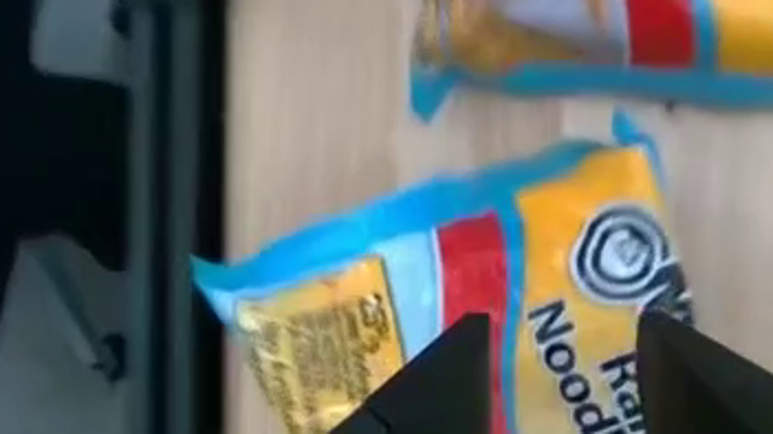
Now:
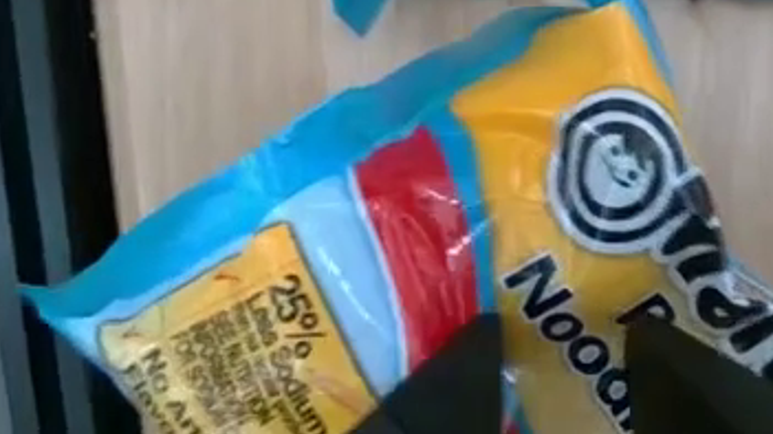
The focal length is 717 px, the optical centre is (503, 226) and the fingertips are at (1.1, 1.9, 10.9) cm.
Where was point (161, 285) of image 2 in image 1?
[286, 280]
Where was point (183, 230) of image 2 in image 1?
[310, 246]
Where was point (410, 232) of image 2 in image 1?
[466, 277]
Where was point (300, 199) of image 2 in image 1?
[394, 241]
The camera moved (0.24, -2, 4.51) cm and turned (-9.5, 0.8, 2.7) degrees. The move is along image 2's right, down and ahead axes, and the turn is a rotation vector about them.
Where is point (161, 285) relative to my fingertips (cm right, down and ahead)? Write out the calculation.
Same point in image 1: (286, 280)
Lens distortion: small
Corrected for the turn = (286, 280) rotated by (9.5, -0.8, -2.7) degrees = (275, 171)
Parallax in x = 275 − 161 = 114 px
Pixels from centre = 275 − 503 = -228 px
Depth = (focal length × move right − pixels from centre × move ahead) ÷ parallax = (717 × 0.24 − (-228) × 4.51) ÷ 114 = (172.08 − (-1028.28)) ÷ 114 = 1200.36 ÷ 114 = 10.5 cm
Right of the camera = (x − centre x) × depth ÷ focal length = (161 − 503) × 10.5 ÷ 717 = -5.0 cm
Down from the camera = (y − centre y) × depth ÷ focal length = (285 − 226) × 10.5 ÷ 717 = 0.9 cm
Offset = (right, down, depth) − fingertips = (-5.0, 0.9, 10.5) − (1.1, 1.9, 10.9) = (-6.1, -1.0, -0.4) cm
Is that point where the fingertips would close? no
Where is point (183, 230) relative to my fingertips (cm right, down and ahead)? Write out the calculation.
Same point in image 1: (310, 246)
Lens distortion: small
Corrected for the turn = (310, 246) rotated by (9.5, -0.8, -2.7) degrees = (296, 136)
Parallax in x = 296 − 183 = 113 px
Pixels from centre = 296 − 503 = -207 px
Depth = (focal length × move right − pixels from centre × move ahead) ÷ parallax = (717 × 0.24 − (-207) × 4.51) ÷ 113 = (172.08 − (-933.57)) ÷ 113 = 1105.65 ÷ 113 = 9.8 cm
Right of the camera = (x − centre x) × depth ÷ focal length = (183 − 503) × 9.8 ÷ 717 = -4.4 cm
Down from the camera = (y − centre y) × depth ÷ focal length = (230 − 226) × 9.8 ÷ 717 = 0.1 cm
Offset = (right, down, depth) − fingertips = (-4.4, 0.1, 9.8) − (1.1, 1.9, 10.9) = (-5.5, -1.8, -1.1) cm
Is that point where the fingertips would close? no
